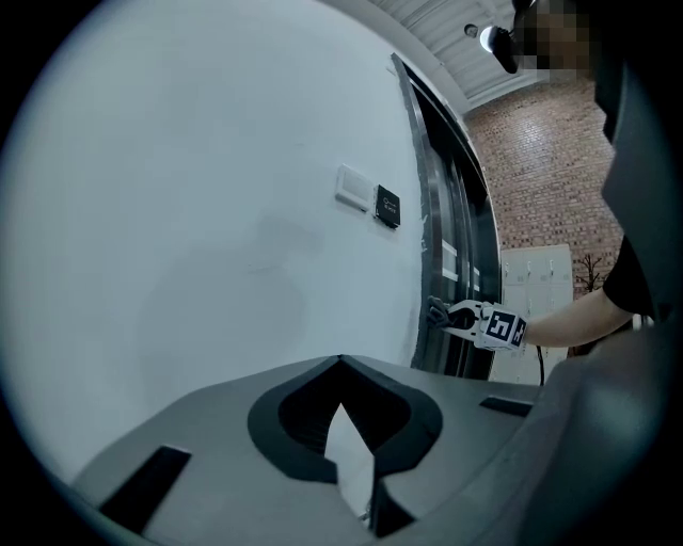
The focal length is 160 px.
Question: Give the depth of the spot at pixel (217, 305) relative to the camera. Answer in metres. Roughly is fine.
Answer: Looks like 0.19 metres.

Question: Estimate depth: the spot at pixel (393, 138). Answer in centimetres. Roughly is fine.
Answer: Roughly 44 centimetres from the viewpoint.

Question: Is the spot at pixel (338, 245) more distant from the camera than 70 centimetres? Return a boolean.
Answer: False

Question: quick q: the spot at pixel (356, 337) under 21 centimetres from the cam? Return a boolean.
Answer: False

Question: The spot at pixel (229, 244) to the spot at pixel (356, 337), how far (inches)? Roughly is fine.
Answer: Around 11 inches.

